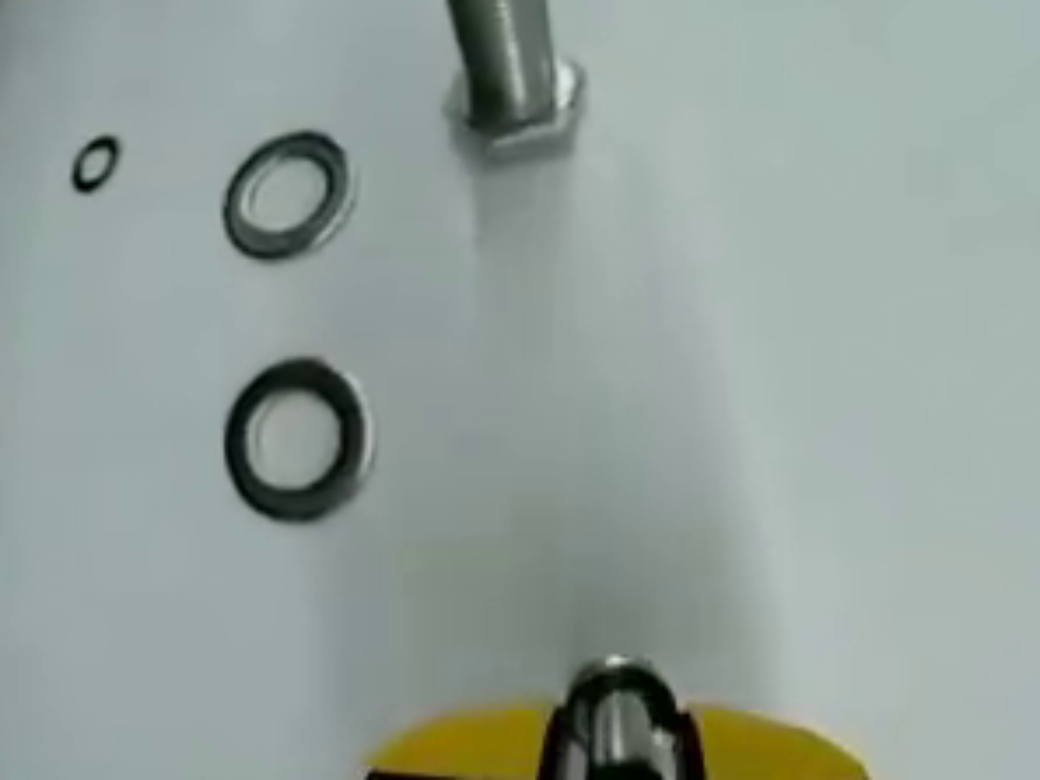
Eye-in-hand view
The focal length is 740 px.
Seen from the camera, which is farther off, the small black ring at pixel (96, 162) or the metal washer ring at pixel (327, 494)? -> the small black ring
